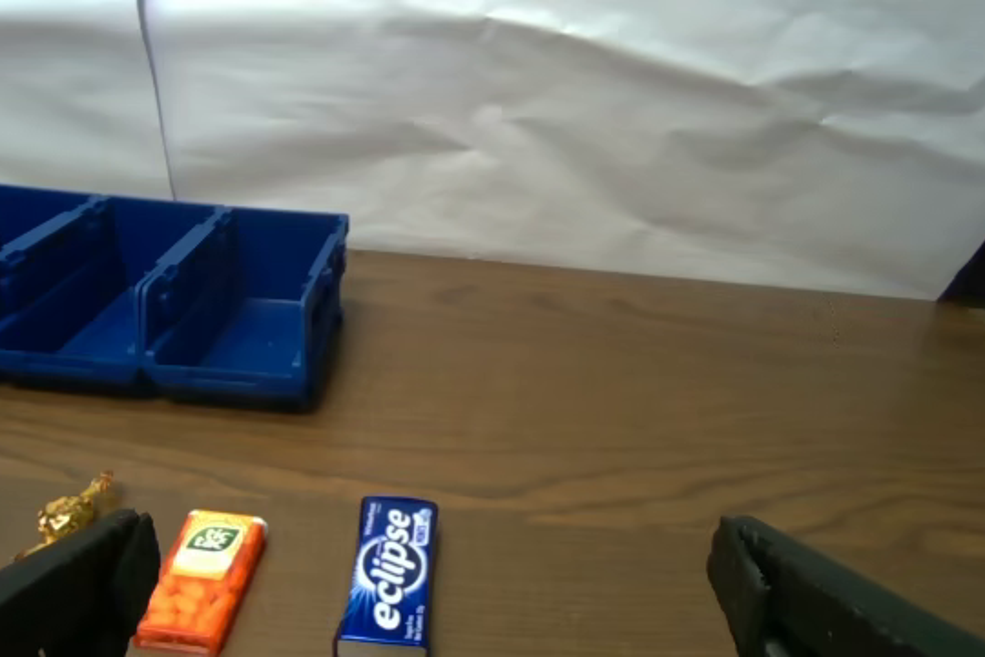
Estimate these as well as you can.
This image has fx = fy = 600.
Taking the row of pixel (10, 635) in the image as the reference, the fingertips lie above it.
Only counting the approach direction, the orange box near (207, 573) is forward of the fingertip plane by 0.10 m.
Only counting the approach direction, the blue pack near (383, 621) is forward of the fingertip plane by 0.08 m.
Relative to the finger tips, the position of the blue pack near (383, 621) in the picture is lower.
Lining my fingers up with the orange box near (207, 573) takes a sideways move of 0.10 m left.
